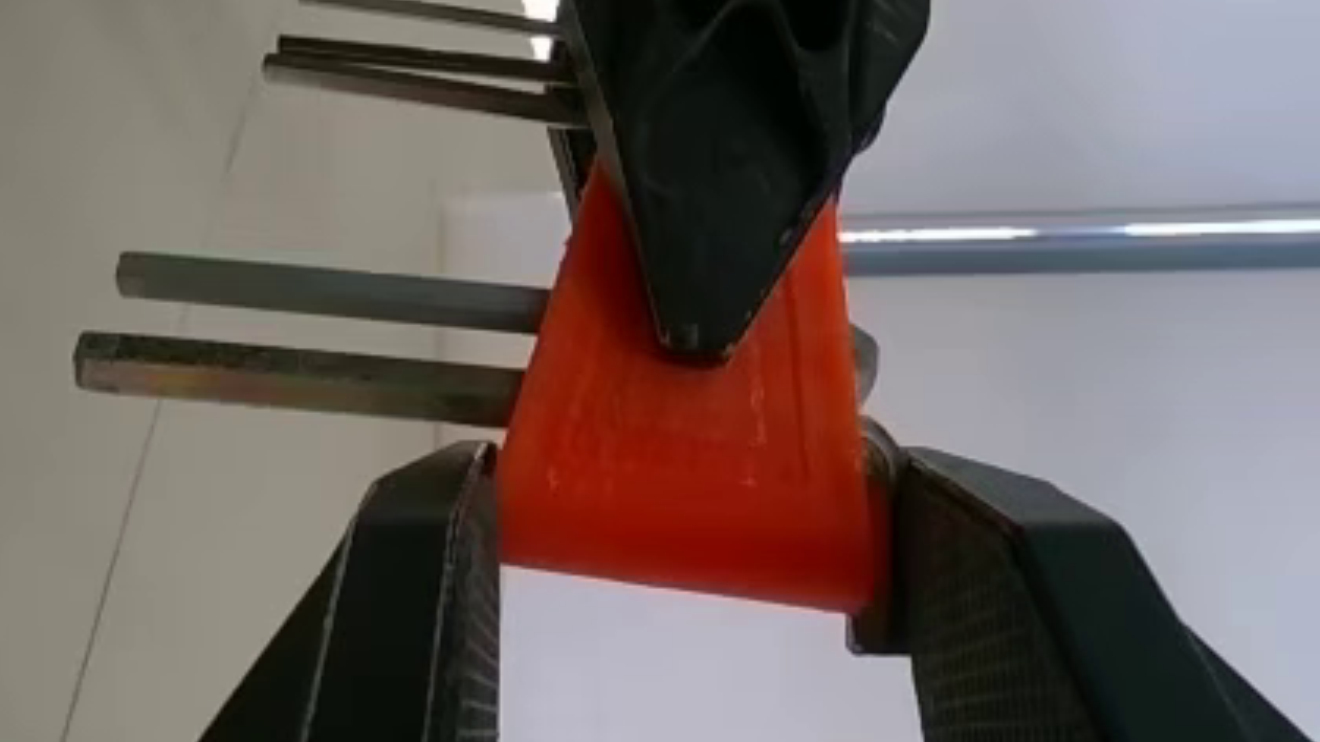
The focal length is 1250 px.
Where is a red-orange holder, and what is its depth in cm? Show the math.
Location: (696, 473)
Opposite edges: (533, 363), (859, 416)
Apparent span = sqrt((859 - 533)^2 + (416 - 363)^2) = 330 px
Actual span: about 2.7 cm
Depth = focal length * actual span / apparent span = 1250 * 2.7 / 330 = 10.2 cm
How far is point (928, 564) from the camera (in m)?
0.09
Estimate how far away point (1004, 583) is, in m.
0.07
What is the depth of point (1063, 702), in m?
0.07
